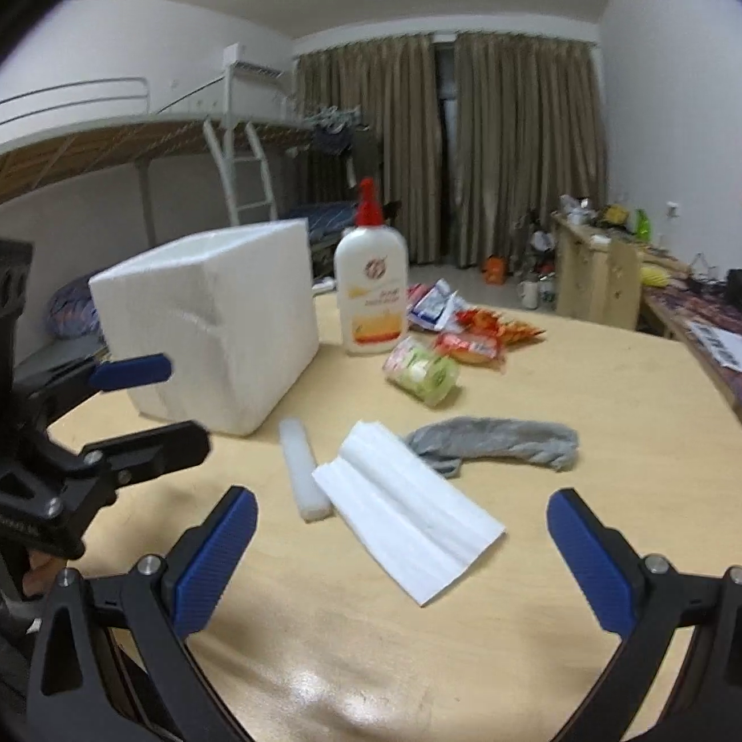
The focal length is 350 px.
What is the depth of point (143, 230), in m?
1.880
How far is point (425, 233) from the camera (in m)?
3.434
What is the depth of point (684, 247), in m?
1.222
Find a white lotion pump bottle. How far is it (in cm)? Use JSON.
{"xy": [372, 291], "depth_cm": 36.4}
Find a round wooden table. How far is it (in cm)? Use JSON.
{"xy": [658, 400], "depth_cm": 32.0}
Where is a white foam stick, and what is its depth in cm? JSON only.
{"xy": [301, 477], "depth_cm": 23.9}
